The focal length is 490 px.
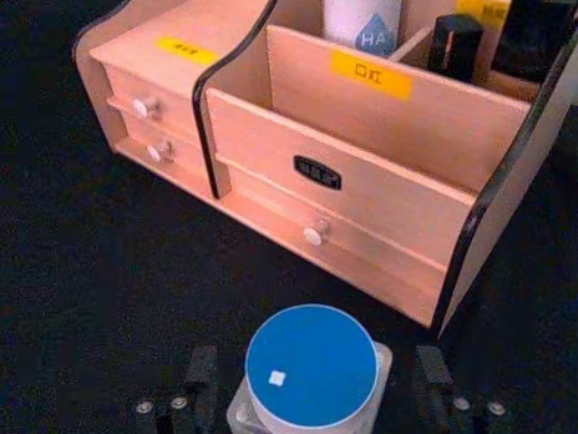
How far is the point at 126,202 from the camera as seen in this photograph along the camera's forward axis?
345mm

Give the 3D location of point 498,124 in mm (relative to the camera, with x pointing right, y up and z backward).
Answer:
(103, 45, -237)

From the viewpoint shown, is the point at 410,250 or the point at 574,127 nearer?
the point at 410,250

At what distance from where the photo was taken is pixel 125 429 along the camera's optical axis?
9.42 inches

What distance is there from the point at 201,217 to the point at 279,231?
0.06m

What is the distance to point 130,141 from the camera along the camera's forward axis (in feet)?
1.24

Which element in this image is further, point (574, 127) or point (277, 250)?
point (574, 127)

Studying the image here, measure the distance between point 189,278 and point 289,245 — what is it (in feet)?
0.21

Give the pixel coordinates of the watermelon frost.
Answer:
[309,367]

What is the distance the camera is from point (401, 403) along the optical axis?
24.1 cm

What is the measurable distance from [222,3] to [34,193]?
7.85 inches

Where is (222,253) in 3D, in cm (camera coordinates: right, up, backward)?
(-4.2, -2.3, -31.0)

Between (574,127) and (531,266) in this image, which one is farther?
(574,127)

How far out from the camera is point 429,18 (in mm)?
289

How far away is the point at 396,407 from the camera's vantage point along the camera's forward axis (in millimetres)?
240

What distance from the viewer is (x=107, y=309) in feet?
0.94

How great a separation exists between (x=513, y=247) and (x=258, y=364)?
0.19m

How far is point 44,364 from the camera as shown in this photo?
265 millimetres
